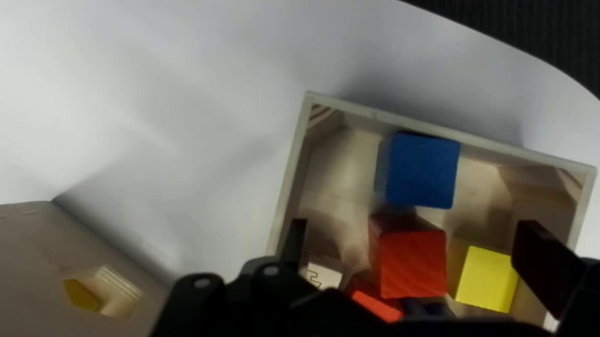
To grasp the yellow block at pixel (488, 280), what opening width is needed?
2.9 cm
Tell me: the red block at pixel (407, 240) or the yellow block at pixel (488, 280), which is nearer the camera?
The red block
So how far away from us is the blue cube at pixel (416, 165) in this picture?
17.1 cm
